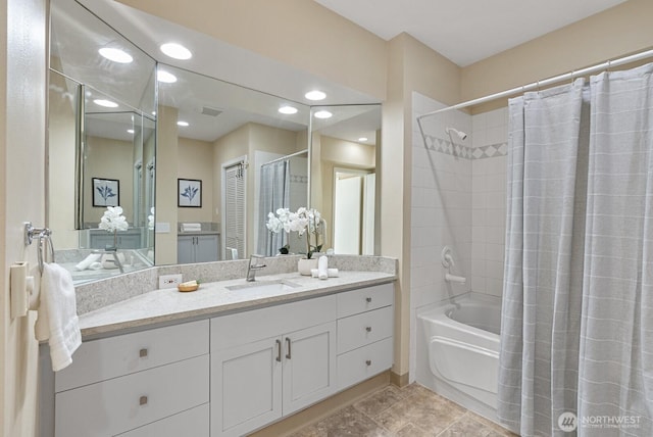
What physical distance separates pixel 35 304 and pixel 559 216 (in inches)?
92.7

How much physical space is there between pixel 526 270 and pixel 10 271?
2192 millimetres

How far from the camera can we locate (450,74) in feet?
9.18

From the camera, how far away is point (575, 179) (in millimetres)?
1633

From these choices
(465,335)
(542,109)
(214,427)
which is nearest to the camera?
(214,427)

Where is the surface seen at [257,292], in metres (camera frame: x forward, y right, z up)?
(2.02, -0.46, -0.49)

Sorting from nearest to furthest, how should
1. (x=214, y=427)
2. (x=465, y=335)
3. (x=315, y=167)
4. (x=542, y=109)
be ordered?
(x=214, y=427) → (x=542, y=109) → (x=465, y=335) → (x=315, y=167)

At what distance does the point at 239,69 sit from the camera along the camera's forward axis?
200 cm

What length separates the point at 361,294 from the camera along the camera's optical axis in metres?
2.15

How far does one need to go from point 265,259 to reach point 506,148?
240cm

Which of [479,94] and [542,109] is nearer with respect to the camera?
[542,109]

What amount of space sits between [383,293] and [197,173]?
1.61 meters

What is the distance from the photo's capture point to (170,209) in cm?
198

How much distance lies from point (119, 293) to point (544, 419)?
243 cm

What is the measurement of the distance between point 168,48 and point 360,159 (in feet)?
5.31

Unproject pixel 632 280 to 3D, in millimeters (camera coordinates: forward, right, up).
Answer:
(1433, 1452, -293)

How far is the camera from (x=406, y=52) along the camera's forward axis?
238cm

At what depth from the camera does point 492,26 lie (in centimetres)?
229

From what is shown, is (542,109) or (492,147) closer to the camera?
(542,109)

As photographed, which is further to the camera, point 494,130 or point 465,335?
point 494,130

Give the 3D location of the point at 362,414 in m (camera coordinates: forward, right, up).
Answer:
(2.04, 0.24, -1.32)

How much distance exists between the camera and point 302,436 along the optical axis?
1812mm

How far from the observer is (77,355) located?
117cm
